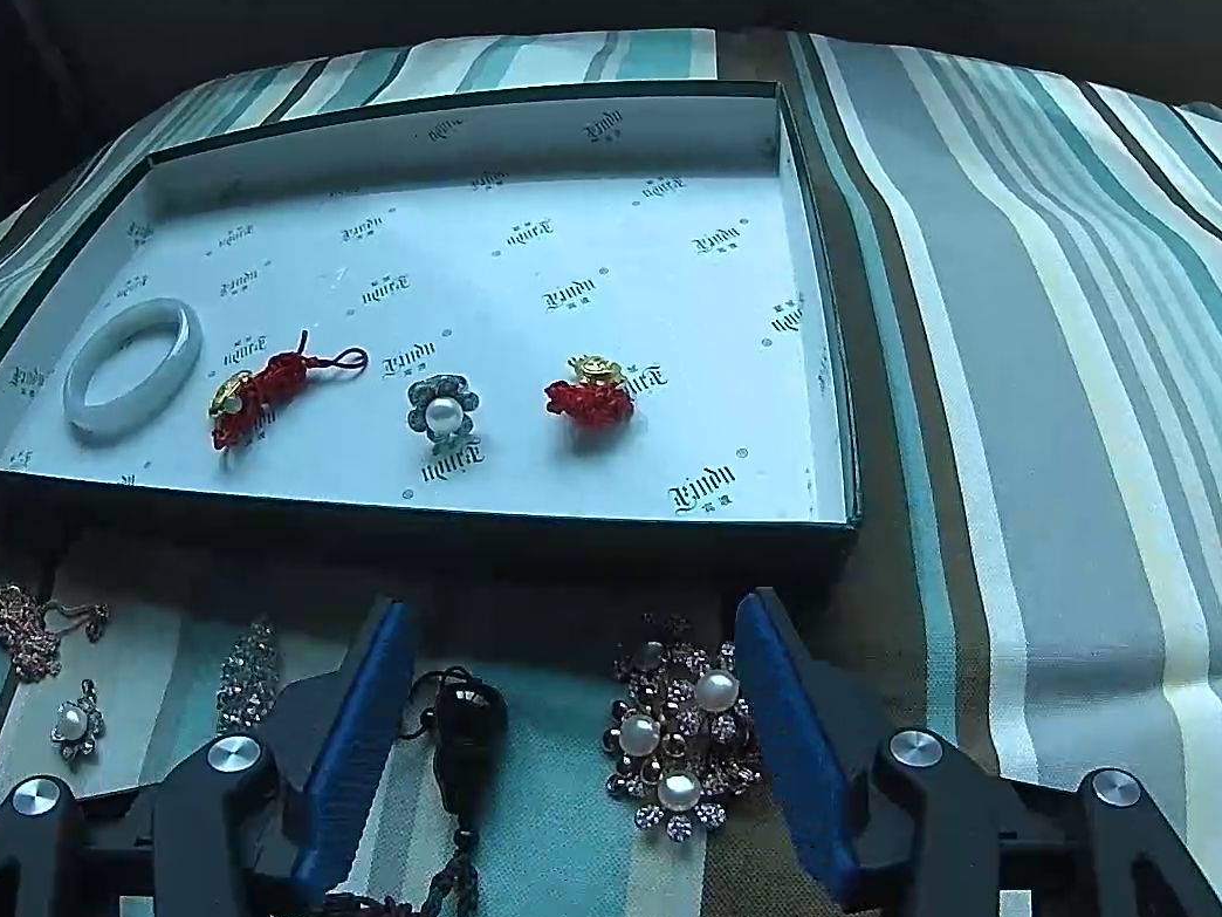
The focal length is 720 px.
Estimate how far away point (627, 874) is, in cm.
13.5
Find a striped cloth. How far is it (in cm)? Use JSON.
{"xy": [1181, 470], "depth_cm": 17.0}
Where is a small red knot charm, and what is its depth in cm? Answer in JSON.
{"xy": [596, 402], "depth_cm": 20.2}
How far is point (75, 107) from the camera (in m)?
0.720
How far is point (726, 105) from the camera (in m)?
0.277
